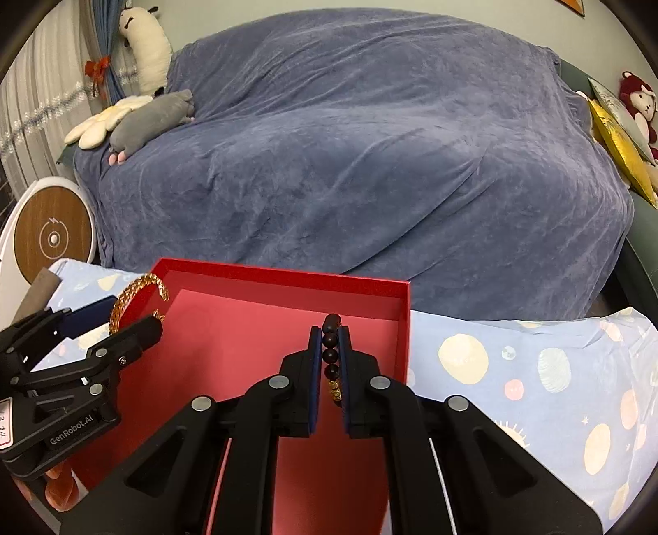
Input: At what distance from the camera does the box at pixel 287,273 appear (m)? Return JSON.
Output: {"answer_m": 0.193}
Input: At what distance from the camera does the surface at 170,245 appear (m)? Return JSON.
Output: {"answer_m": 0.799}
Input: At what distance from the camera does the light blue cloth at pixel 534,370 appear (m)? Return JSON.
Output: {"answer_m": 0.158}
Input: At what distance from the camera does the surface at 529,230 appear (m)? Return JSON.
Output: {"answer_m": 0.502}
